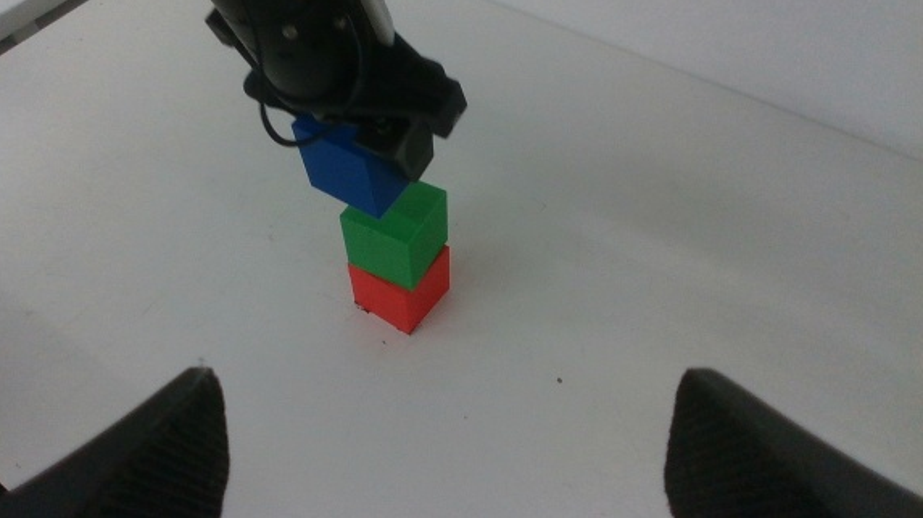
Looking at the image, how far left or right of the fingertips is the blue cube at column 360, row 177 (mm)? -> 33 to the left
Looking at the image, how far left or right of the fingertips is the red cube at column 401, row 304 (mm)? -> 12 to the left
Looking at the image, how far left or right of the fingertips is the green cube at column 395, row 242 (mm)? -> 16 to the left
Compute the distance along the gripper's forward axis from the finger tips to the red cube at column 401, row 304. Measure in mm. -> 345
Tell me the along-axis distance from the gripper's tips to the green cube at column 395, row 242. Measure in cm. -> 31.5
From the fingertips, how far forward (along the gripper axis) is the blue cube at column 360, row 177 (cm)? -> 27.2
